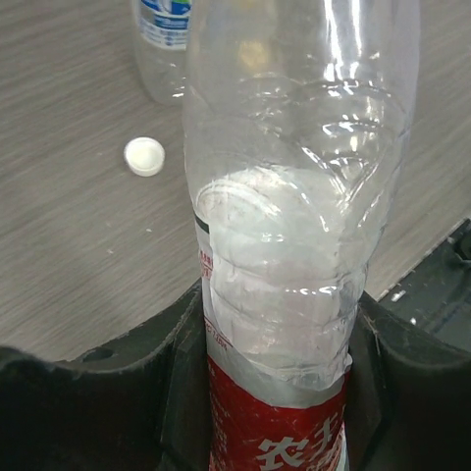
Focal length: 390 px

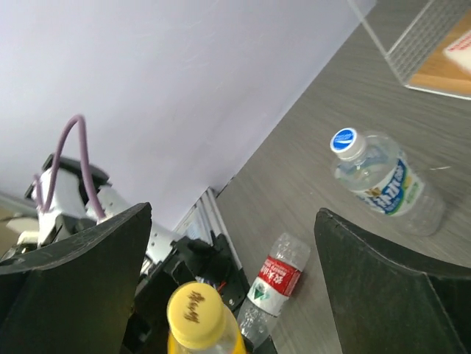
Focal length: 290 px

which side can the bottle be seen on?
right
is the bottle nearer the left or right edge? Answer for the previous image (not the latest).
left
